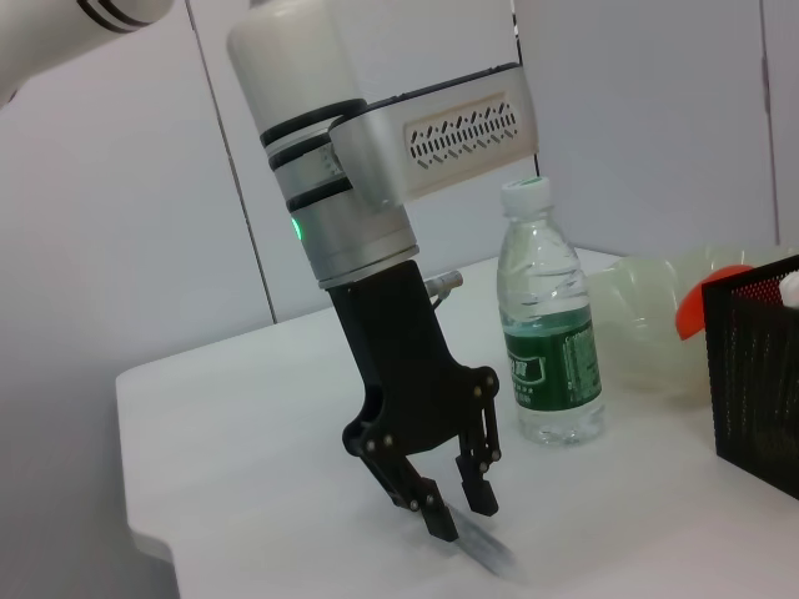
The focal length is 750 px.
Would a 100mm gap between the fingers be wide enough for the bottle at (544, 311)?
Options: Yes | No
Yes

Locate the pen holder at (753, 331) first; is the bottle on its left or right side in the image?
Options: left | right
left

